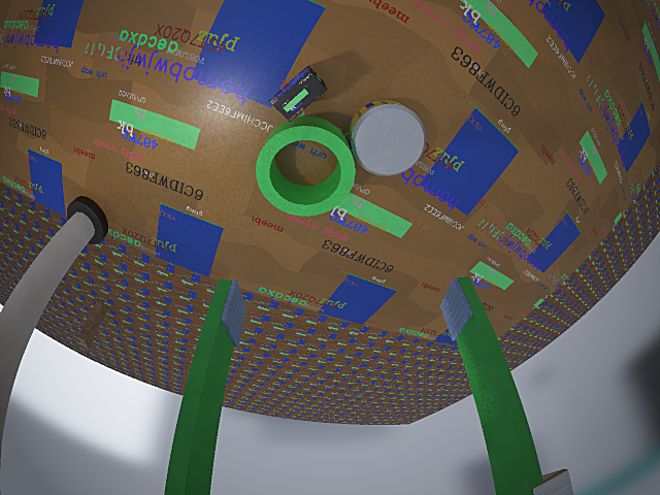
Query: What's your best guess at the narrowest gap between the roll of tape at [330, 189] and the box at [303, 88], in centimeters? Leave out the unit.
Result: 1.2
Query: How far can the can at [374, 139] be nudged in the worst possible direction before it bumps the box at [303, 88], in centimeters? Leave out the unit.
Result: 5.0
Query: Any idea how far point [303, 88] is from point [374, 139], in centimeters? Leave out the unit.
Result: 10.3
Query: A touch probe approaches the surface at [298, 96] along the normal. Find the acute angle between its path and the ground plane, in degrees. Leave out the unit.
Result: 90
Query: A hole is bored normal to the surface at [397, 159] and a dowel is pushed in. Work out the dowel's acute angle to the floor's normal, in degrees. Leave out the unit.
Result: 0
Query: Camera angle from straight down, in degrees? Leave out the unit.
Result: 40
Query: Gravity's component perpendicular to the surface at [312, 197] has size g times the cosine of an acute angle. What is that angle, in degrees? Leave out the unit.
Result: 90
